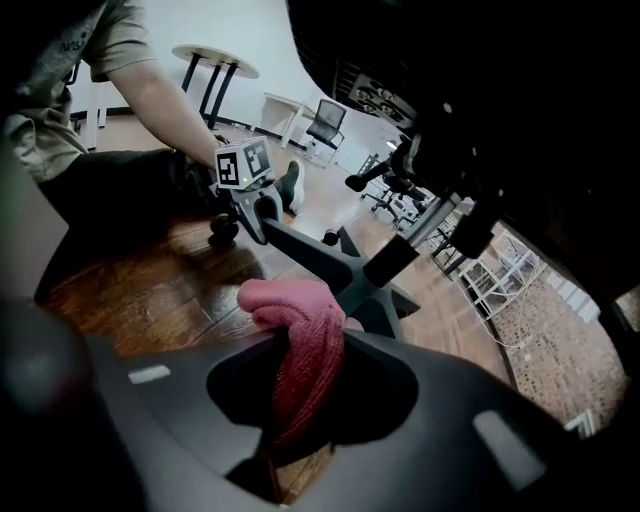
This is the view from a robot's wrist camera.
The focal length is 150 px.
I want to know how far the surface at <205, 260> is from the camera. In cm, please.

It's about 29.4 centimeters away.

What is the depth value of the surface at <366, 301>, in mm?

I'd say 240 millimeters.

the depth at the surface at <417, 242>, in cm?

The surface at <417, 242> sits about 19.8 centimeters away.

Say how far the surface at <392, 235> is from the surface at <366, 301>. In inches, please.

~54.8 inches

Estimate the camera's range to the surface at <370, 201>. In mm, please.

2314 millimeters from the camera.

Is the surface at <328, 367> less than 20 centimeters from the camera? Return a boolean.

true

